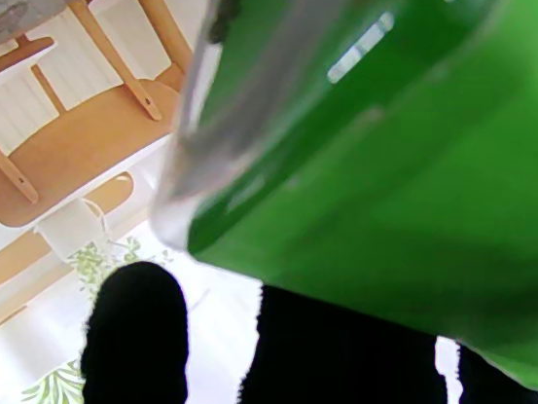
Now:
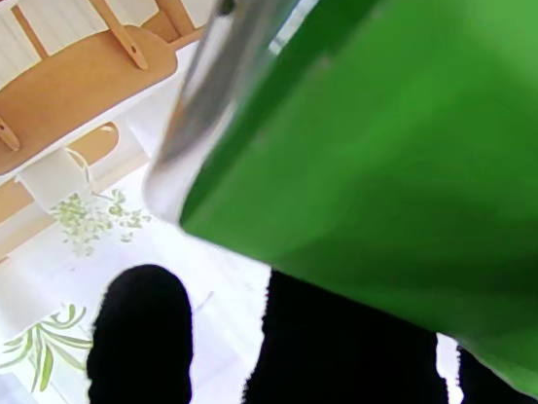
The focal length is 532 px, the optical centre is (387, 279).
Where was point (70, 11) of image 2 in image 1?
[87, 67]
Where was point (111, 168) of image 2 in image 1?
[126, 216]
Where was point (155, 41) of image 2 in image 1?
[168, 93]
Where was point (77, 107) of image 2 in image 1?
[93, 159]
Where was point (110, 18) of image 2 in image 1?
[125, 72]
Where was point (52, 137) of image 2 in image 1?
[69, 188]
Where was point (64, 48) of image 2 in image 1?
[81, 102]
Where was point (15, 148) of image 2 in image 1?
[33, 200]
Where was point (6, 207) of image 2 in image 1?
[25, 258]
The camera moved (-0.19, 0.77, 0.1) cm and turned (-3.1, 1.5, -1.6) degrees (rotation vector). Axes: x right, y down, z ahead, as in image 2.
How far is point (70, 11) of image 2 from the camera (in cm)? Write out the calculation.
Same point in image 1: (87, 67)
Lens distortion: small
With the camera's turn undone = (87, 67) rotated by (3.1, -1.5, 1.6) degrees = (68, 20)
Parallax in y = 20 - 11 = 9 px, too small to triangulate
Estimated depth ≈ 41.8 cm
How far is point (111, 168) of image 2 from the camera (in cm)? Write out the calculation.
Same point in image 1: (126, 216)
Lens distortion: small
With the camera's turn undone = (126, 216) rotated by (3.1, -1.5, 1.6) degrees = (109, 178)
Parallax in y = 178 - 168 = 10 px
Pixels from centre = 178 - 279 = -101 px
Depth = (focal length · move down - pixels from centre · move ahead) / parallax = (532 · 0.77 - (-101) · 0.1) / 10 = (409.64 - (-10.1)) / 10 = 419.74 / 10 = 42.0 cm
